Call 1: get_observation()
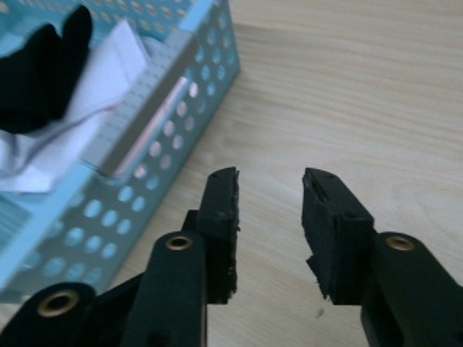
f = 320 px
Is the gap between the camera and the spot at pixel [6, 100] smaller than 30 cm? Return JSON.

{"value": true}

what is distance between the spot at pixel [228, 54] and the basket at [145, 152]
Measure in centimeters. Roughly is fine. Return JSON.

{"value_cm": 9}

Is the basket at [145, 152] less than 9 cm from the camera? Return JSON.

{"value": false}

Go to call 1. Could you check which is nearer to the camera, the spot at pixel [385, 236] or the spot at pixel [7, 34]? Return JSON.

{"value": "spot at pixel [385, 236]"}

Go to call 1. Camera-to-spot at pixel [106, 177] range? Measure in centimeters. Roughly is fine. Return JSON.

{"value_cm": 13}

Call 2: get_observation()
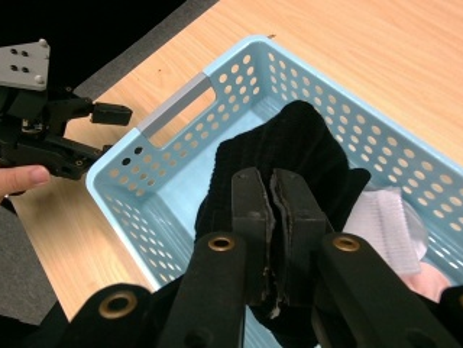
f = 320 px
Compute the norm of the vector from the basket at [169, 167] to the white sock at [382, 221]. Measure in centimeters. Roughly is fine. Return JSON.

{"value_cm": 21}

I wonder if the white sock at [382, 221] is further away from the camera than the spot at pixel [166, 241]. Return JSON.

{"value": false}

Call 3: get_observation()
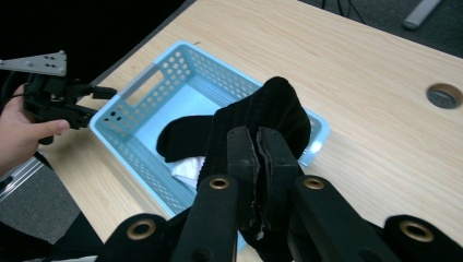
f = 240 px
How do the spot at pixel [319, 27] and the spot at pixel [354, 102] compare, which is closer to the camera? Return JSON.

{"value": "spot at pixel [354, 102]"}

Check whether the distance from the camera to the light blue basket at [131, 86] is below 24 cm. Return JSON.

{"value": false}

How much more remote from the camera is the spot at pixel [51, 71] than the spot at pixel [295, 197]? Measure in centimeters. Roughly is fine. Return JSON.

{"value_cm": 26}

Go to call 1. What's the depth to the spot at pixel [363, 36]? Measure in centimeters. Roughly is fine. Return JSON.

{"value_cm": 24}

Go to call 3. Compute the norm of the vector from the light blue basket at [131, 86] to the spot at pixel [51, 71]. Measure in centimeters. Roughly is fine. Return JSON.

{"value_cm": 10}

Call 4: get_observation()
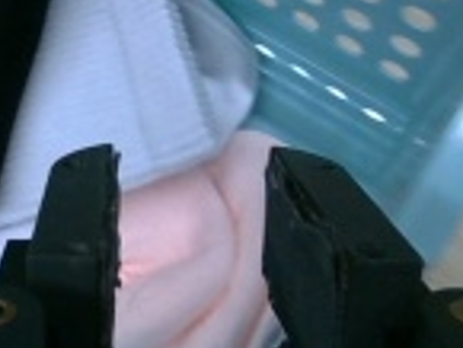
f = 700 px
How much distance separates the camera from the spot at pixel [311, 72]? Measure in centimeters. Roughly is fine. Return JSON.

{"value_cm": 23}

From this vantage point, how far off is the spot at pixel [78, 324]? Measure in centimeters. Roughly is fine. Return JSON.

{"value_cm": 7}

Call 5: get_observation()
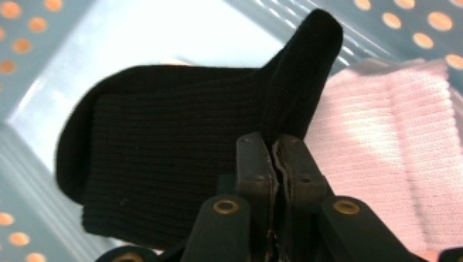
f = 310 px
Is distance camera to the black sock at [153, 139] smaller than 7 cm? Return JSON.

{"value": false}

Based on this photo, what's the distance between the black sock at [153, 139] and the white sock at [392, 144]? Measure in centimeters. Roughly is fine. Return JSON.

{"value_cm": 10}

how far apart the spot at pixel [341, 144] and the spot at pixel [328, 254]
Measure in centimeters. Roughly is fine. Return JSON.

{"value_cm": 6}

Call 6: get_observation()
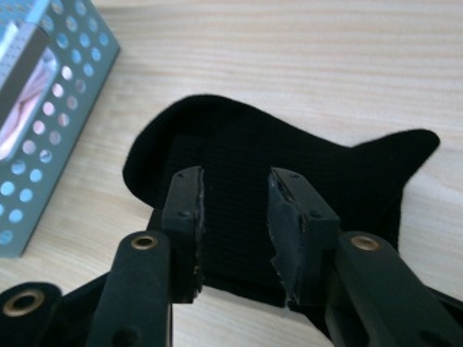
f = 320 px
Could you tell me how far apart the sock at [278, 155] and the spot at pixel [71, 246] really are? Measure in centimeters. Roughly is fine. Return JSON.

{"value_cm": 15}

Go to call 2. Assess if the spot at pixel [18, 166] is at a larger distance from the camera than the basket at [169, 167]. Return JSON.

{"value": false}

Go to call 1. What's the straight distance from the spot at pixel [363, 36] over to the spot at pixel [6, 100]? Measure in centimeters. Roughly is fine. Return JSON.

{"value_cm": 26}

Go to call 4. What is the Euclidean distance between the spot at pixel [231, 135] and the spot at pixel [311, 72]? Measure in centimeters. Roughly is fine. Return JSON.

{"value_cm": 4}

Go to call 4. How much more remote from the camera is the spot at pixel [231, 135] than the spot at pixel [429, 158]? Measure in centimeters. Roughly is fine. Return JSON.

{"value_cm": 7}

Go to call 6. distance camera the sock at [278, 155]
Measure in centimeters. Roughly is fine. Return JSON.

{"value_cm": 19}

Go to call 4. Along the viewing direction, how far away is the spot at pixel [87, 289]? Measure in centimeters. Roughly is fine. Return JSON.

{"value_cm": 7}

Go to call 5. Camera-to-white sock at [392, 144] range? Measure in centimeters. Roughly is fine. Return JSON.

{"value_cm": 12}

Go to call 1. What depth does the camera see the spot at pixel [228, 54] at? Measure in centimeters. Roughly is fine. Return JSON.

{"value_cm": 22}

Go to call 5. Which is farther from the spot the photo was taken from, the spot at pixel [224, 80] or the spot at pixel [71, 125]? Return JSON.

{"value": "spot at pixel [71, 125]"}

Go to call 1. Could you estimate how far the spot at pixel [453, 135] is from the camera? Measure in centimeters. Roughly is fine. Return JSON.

{"value_cm": 19}

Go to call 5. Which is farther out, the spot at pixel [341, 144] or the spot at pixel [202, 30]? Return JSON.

{"value": "spot at pixel [202, 30]"}

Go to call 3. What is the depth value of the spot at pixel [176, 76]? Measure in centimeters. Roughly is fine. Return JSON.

{"value_cm": 44}

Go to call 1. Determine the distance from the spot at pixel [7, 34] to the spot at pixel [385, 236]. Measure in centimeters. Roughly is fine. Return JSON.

{"value_cm": 41}

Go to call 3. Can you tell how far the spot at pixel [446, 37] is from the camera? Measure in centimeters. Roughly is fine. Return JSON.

{"value_cm": 116}

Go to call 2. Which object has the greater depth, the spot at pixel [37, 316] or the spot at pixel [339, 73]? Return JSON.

{"value": "spot at pixel [37, 316]"}

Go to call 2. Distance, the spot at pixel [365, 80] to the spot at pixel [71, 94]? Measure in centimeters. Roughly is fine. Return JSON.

{"value_cm": 31}

